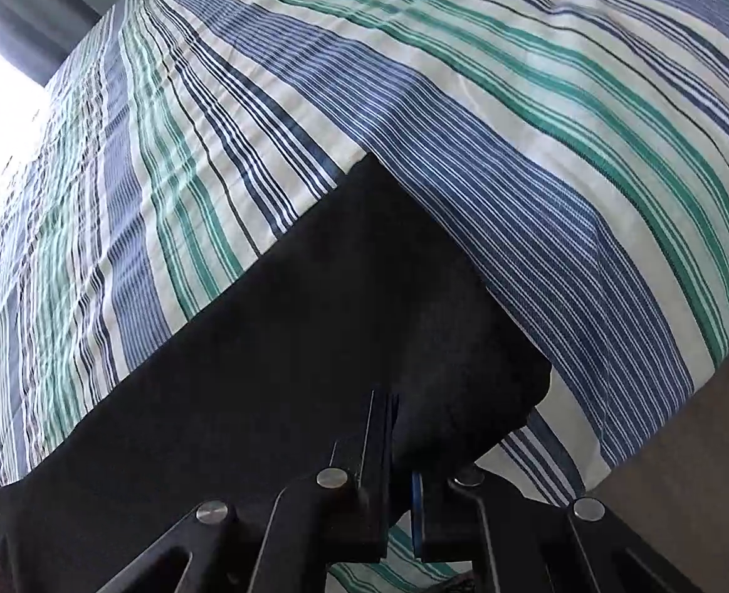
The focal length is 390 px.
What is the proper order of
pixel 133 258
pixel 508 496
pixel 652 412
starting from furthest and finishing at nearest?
pixel 133 258
pixel 652 412
pixel 508 496

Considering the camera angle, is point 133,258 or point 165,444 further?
point 133,258

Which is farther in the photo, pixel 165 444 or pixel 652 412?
pixel 165 444

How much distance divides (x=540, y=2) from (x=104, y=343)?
394mm

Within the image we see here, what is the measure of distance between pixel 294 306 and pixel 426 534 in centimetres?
12.2

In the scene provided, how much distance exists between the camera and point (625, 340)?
123 mm

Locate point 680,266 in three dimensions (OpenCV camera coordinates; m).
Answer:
(0.126, -0.013, 0.116)

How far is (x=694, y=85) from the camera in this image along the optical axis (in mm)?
113

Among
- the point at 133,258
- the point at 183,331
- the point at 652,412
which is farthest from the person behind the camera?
the point at 133,258

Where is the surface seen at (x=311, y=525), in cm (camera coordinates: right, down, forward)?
(-1.1, 4.4, 6.5)

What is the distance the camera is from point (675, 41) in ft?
0.389

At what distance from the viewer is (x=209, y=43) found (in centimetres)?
34.9

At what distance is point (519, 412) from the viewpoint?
0.129m

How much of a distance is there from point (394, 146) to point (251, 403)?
14.1 centimetres

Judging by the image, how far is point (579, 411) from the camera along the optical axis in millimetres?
128

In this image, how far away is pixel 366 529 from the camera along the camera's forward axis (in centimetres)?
6.8

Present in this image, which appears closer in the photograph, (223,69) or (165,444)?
(165,444)

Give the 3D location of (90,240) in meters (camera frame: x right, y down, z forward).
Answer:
(-0.294, -0.061, 0.334)

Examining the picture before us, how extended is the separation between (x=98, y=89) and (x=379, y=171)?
2.433ft

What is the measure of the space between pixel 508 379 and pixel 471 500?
0.217 ft

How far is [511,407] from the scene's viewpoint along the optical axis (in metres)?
0.128

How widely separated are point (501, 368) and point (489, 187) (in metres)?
0.075

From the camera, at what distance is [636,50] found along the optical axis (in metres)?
0.130
